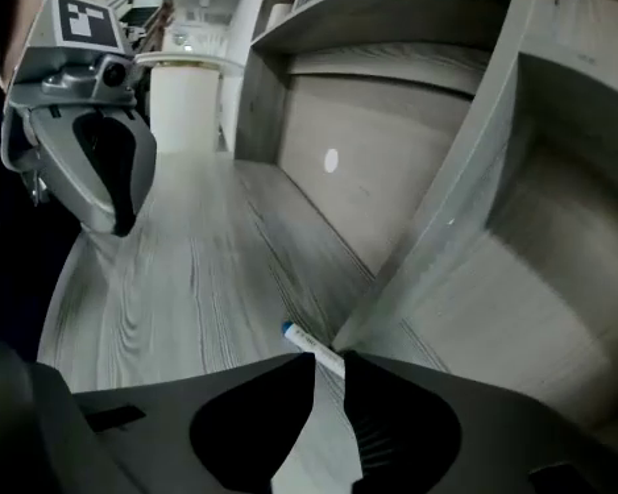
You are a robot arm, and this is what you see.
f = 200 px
In this photo, of the spot at pixel <204, 121> and the spot at pixel <248, 257>, the more distant one is the spot at pixel <204, 121>.
For the spot at pixel <463, 287> versus the spot at pixel <394, 261>, closer to the camera is the spot at pixel <394, 261>.
The distance of the spot at pixel <394, 261> from the spot at pixel <204, 121> is about 39.0 inches.
The nearer to the camera, of the spot at pixel <223, 187> and the spot at pixel <214, 302>, is the spot at pixel <214, 302>.
Looking through the camera, the spot at pixel <431, 377> is about 2.2 inches away.
The actual distance between the spot at pixel <214, 302> and the spot at pixel <463, 287> is close to 11.1 inches.
